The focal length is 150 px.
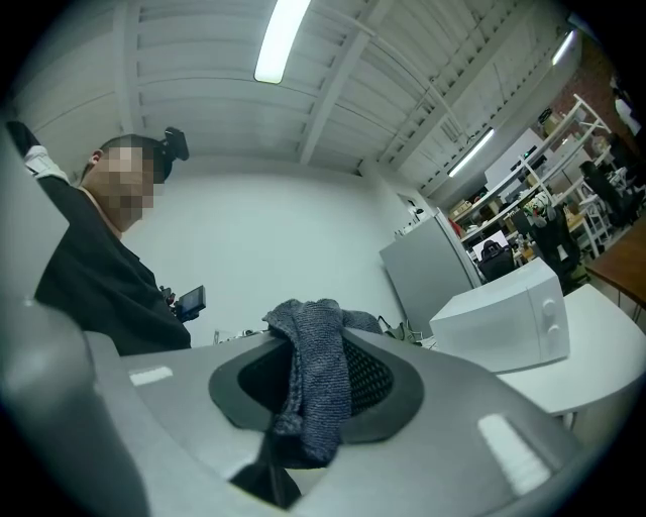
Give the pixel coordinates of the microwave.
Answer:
(505,317)

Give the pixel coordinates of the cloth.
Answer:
(313, 389)

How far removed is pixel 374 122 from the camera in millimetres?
1256

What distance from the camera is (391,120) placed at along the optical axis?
4.105ft
